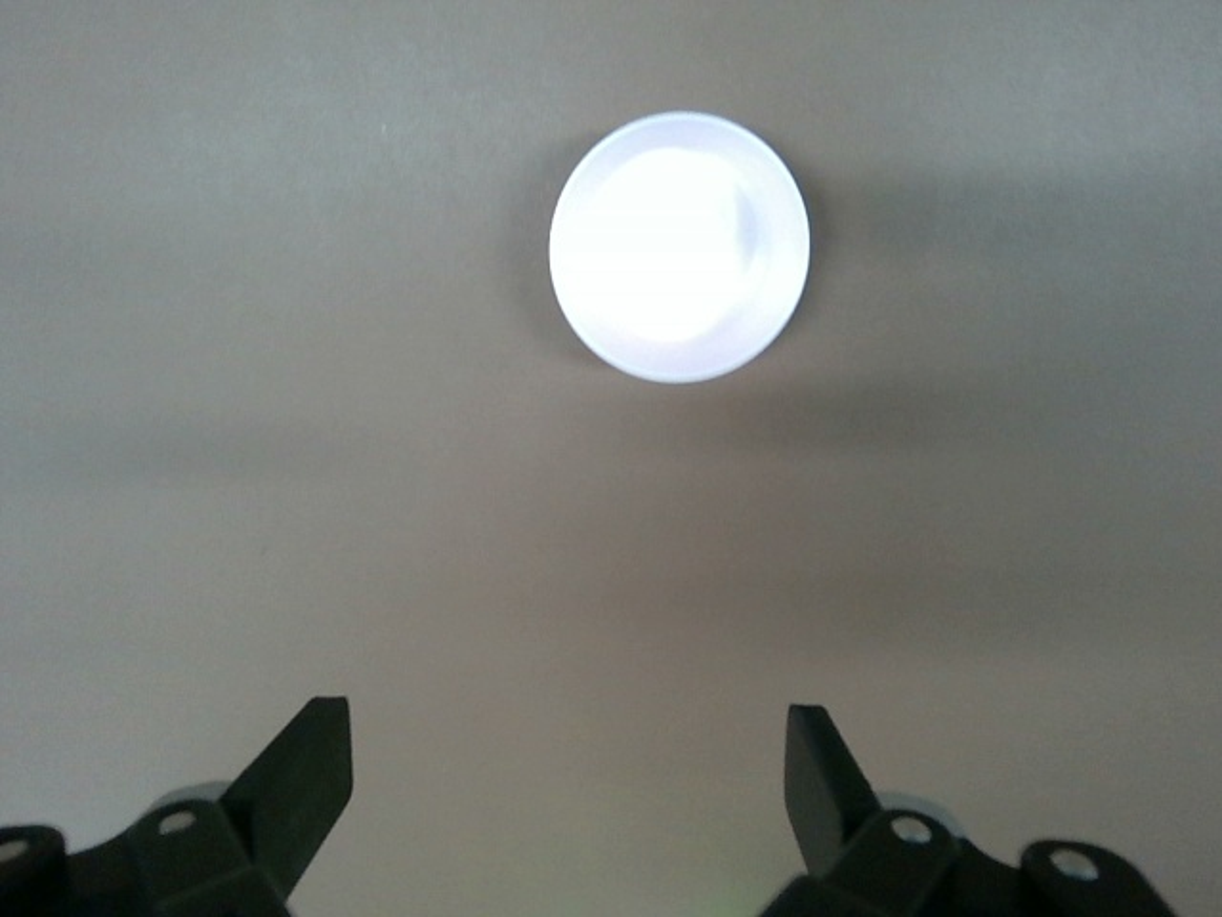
**Question:** Any idea how wide the white bowl is? Use a full sentence.
**Answer:** The real-world width of the white bowl is close to 12.3 cm.

